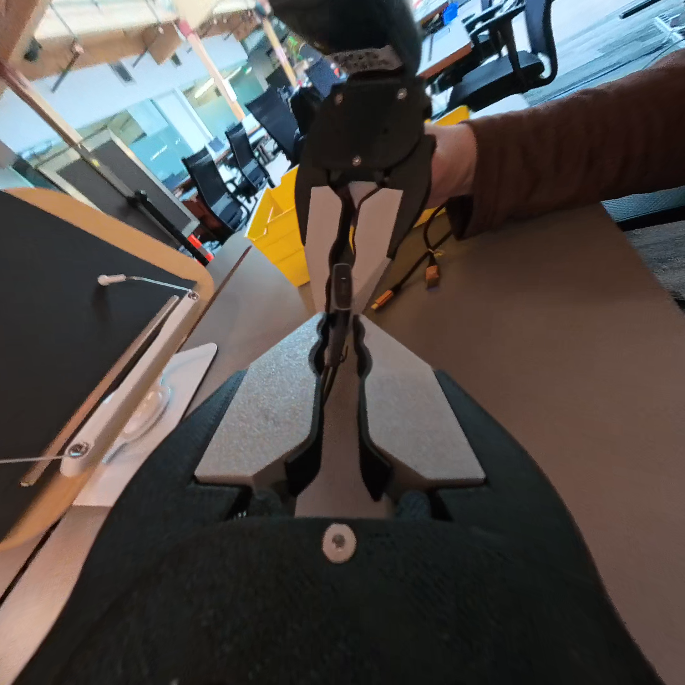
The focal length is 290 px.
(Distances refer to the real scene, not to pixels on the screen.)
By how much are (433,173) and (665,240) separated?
1382 millimetres

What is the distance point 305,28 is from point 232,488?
0.174 m

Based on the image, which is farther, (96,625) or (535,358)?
(535,358)

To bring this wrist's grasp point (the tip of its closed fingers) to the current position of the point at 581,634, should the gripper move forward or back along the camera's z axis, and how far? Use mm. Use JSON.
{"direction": "back", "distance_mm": 112}

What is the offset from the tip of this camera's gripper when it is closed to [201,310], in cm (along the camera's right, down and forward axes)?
(-18.1, -2.7, 21.6)

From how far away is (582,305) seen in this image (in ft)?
0.674

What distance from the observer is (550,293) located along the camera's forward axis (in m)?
0.224

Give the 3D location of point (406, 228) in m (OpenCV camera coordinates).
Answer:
(0.039, -0.070, 0.176)

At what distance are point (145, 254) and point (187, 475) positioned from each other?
0.398m

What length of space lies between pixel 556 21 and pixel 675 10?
1.601m

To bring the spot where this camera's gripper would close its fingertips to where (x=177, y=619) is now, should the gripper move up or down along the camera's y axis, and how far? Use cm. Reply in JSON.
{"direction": "down", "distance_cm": 5.5}

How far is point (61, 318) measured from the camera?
280mm

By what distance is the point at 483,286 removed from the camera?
26.1 cm

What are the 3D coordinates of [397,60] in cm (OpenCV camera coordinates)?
(2.9, -14.9, 15.2)

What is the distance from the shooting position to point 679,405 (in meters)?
0.147

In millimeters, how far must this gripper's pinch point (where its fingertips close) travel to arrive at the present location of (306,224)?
85

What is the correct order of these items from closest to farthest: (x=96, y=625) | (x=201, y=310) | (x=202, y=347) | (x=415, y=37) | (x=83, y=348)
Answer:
(x=96, y=625)
(x=415, y=37)
(x=83, y=348)
(x=201, y=310)
(x=202, y=347)

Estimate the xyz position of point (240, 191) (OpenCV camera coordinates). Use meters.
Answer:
(-1.281, -1.912, 3.628)

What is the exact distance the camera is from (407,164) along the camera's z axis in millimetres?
174

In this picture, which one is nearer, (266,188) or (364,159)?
(364,159)

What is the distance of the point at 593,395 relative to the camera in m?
0.167

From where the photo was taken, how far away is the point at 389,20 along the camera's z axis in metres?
0.123

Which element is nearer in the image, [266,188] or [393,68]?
[393,68]

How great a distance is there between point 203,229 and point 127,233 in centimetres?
262.0

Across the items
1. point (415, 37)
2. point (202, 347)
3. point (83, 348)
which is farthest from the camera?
point (202, 347)

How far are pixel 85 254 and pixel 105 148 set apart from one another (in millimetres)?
689

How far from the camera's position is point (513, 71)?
1.481 metres
